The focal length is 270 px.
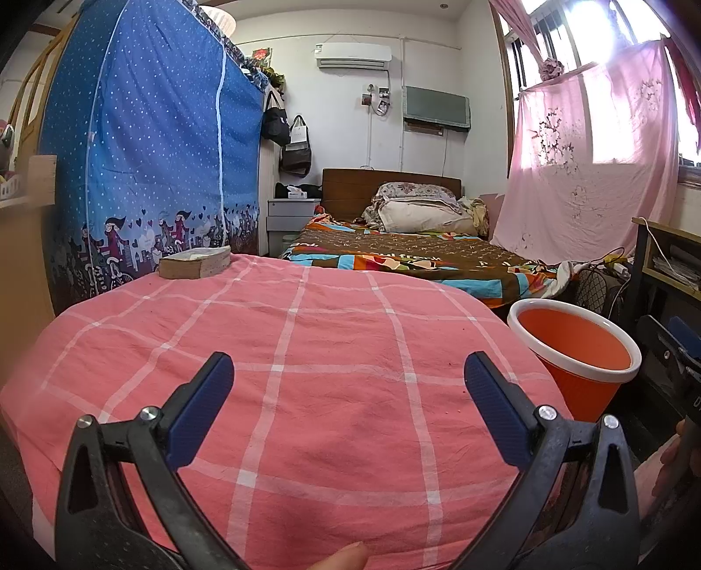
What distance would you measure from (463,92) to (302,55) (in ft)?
6.055

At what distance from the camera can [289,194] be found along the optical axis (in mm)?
2287

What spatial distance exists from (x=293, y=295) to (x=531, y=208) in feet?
5.622

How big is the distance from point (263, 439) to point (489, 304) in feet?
2.496

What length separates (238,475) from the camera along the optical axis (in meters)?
0.102

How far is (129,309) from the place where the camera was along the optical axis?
0.248 meters

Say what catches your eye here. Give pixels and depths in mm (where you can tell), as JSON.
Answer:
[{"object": "bin", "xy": [578, 350]}, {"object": "colourful quilt", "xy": [407, 254]}, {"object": "flat tan packet", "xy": [195, 261], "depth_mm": 371}, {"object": "blue dotted wardrobe", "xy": [145, 166], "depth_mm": 652}]

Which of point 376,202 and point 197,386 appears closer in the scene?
point 197,386

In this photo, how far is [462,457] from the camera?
0.438ft

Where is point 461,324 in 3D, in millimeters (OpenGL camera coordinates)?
(130, -51, -282)

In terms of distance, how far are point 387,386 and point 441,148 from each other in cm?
288.8

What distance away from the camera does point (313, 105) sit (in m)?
2.385

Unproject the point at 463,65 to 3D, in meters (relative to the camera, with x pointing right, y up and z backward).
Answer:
(1.342, 2.446, -2.115)

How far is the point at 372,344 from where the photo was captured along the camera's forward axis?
23.0cm

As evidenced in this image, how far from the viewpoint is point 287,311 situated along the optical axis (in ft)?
0.937

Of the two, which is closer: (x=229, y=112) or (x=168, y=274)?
(x=168, y=274)

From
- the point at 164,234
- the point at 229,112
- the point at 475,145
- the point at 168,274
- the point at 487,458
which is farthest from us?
the point at 475,145

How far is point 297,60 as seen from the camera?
221.6 cm
